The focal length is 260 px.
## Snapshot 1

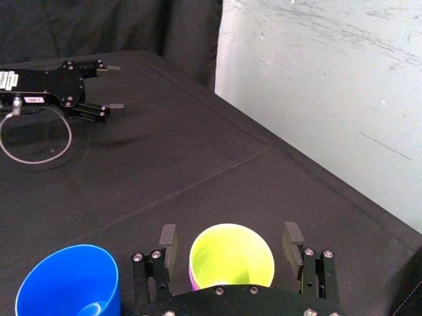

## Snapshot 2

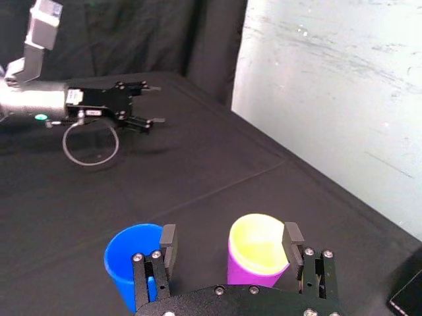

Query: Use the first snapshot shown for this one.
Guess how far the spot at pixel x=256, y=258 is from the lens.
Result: 226 millimetres.
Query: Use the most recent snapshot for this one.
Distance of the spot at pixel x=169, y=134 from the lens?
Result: 563 millimetres.
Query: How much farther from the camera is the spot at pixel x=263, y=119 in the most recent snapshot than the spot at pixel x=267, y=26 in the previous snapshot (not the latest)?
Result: 231 millimetres.
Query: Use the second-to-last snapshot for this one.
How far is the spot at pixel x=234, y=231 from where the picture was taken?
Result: 232 millimetres.
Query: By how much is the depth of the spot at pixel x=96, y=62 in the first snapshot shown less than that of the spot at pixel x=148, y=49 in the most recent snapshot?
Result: 434 millimetres.
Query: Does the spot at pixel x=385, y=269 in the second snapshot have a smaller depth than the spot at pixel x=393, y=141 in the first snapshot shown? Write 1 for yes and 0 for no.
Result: 1
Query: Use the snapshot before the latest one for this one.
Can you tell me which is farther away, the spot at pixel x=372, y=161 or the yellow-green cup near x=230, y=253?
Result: The spot at pixel x=372, y=161.
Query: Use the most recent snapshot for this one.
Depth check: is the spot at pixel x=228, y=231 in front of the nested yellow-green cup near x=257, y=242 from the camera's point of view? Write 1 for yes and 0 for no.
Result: 0
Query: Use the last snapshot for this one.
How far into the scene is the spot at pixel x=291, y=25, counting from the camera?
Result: 787 millimetres.
